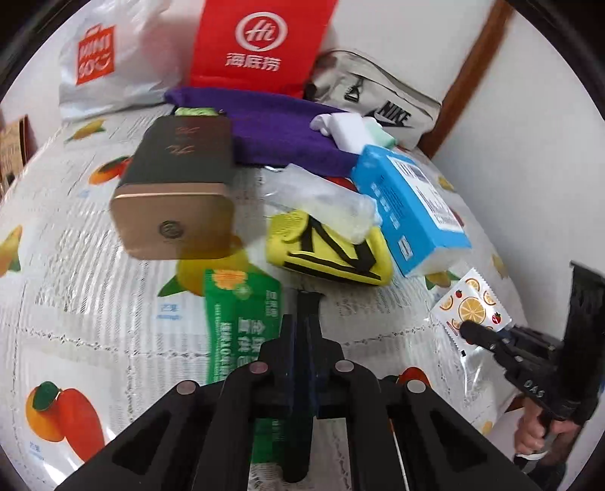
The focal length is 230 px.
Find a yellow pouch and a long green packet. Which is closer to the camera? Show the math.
Yellow pouch: pixel (329, 253), depth ≈ 17.8 cm
Long green packet: pixel (242, 332), depth ≈ 13.2 cm
Depths: 13.2 < 17.8
Closer to the camera: long green packet
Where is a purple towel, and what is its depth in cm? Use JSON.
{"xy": [284, 128], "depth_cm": 32.3}
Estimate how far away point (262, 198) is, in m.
0.220
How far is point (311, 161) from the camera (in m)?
0.251
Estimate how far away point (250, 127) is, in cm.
29.3
